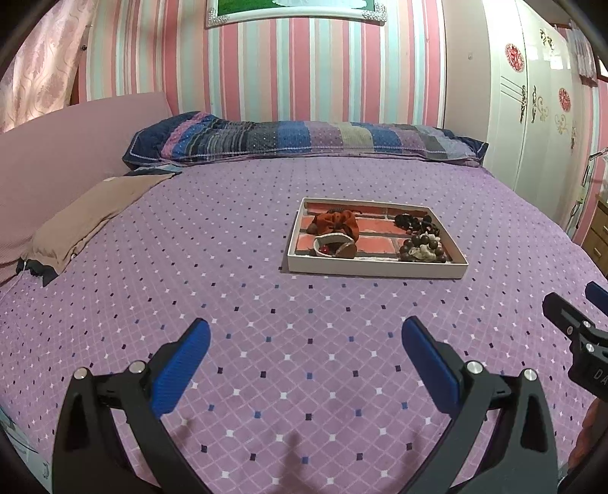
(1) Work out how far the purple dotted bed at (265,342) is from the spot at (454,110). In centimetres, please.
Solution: Looks like 200.7 cm.
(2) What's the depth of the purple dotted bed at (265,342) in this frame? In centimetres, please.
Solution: Looks like 28.1 cm.
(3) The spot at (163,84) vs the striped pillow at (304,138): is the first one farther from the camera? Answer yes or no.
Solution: Yes.
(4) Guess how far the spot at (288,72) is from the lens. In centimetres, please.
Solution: It's roughly 137.6 cm from the lens.
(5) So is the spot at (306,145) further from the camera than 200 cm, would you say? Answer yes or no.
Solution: No.
